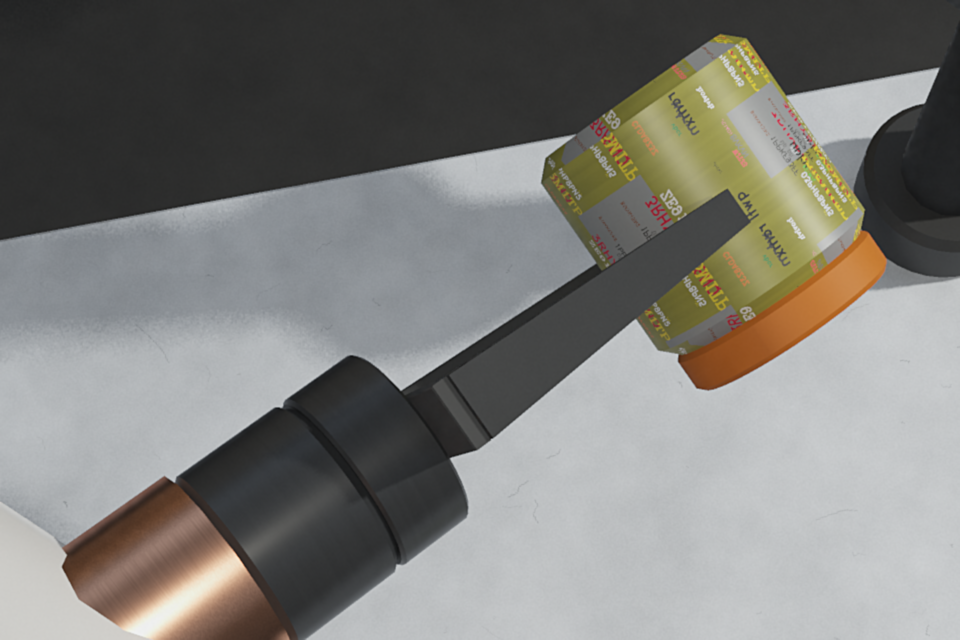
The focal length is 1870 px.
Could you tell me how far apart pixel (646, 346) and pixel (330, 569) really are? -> Approximately 34.0 centimeters
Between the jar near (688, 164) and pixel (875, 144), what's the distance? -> Approximately 30.5 centimeters
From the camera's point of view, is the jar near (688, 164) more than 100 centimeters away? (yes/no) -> No
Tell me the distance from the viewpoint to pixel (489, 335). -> Approximately 64.5 centimeters
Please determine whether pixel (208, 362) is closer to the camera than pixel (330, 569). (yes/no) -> No
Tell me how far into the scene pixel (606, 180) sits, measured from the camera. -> Approximately 59.4 centimeters
